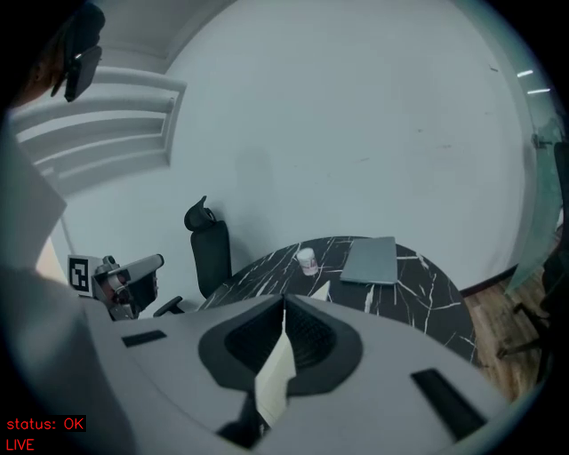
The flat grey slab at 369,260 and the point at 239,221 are 72.7 cm apart.
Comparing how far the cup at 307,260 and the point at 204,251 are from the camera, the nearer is the cup at 307,260.
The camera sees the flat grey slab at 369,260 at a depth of 35.5 cm.
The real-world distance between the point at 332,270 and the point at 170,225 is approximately 114.2 cm.
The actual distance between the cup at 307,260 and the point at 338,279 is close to 10.8 cm.
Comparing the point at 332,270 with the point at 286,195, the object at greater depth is the point at 286,195.
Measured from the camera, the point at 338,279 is 35.9 cm away.
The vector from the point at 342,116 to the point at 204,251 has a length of 101.6 cm.
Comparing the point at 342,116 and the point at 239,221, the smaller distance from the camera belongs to the point at 342,116.
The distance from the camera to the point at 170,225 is 84.2 cm.
